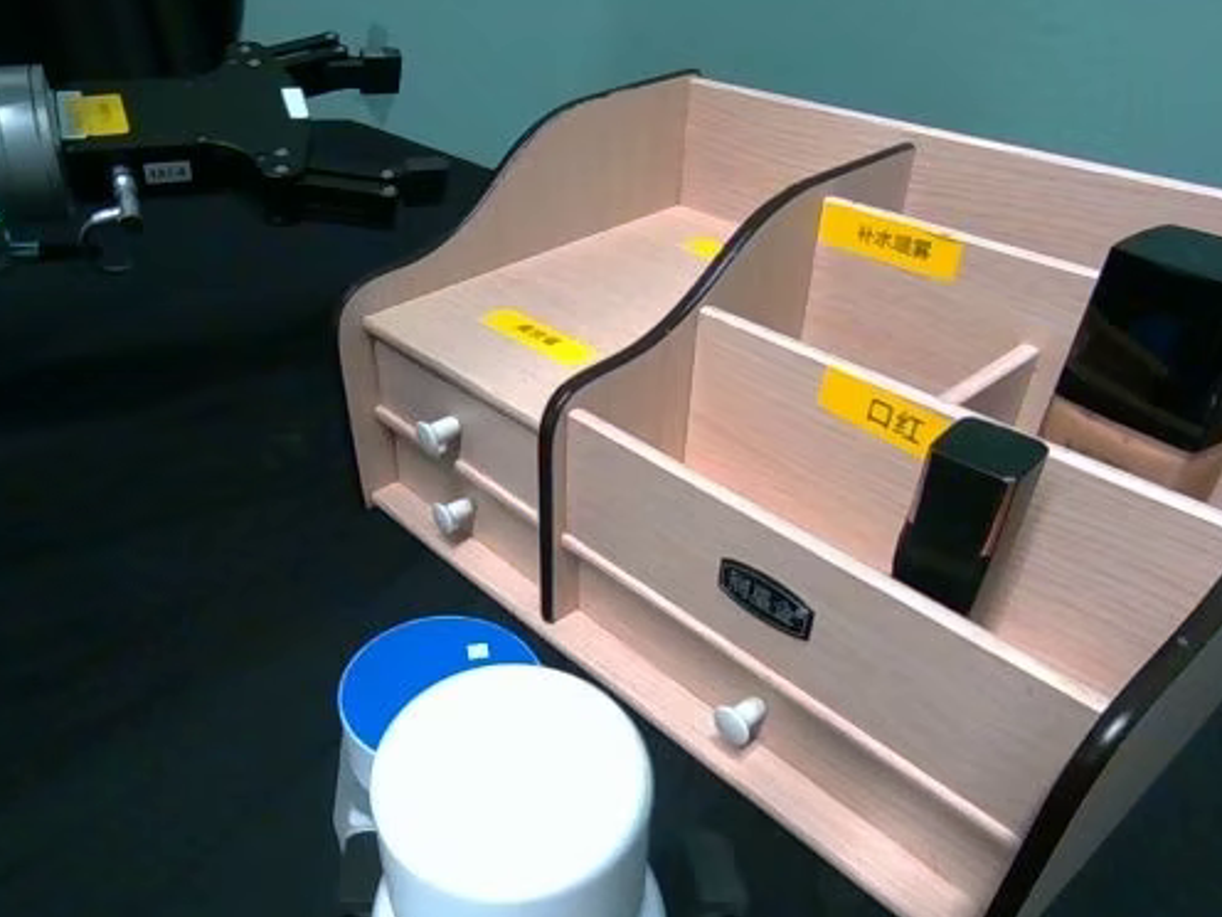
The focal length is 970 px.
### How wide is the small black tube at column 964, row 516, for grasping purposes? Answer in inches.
0.8 in

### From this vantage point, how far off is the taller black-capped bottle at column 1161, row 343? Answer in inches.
It's 8.8 in away.

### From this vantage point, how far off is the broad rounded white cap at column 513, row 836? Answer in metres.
Roughly 0.113 m.

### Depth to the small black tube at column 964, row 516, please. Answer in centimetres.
I'd say 21.1 cm.

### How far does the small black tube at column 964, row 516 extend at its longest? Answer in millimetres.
close to 42 mm

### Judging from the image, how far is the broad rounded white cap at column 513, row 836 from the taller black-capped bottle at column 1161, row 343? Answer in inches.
roughly 8.2 in

